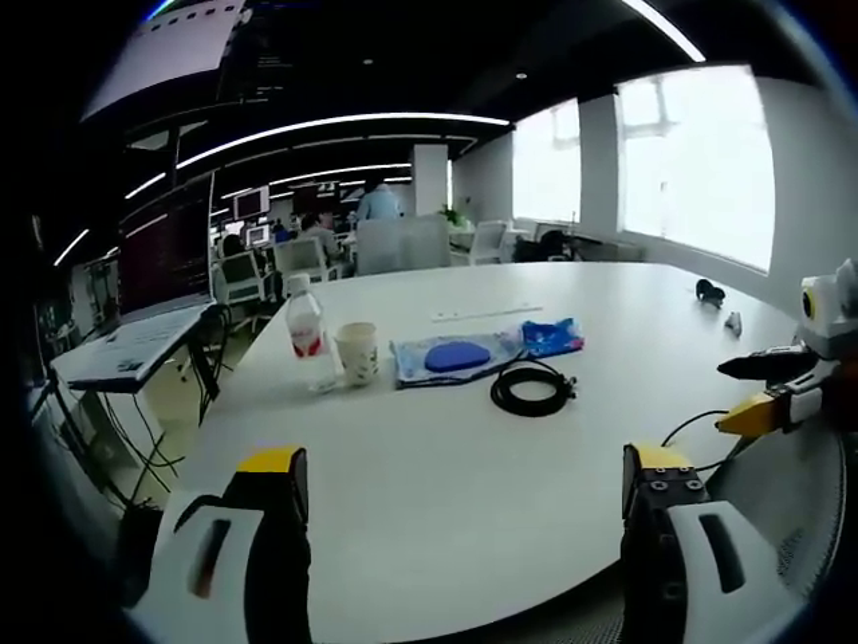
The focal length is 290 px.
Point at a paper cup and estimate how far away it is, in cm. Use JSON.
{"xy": [358, 354], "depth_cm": 39.0}
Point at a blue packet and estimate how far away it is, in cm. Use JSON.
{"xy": [555, 338], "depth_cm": 52.3}
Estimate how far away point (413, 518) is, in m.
0.217
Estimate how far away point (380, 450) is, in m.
0.299
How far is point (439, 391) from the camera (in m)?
0.407
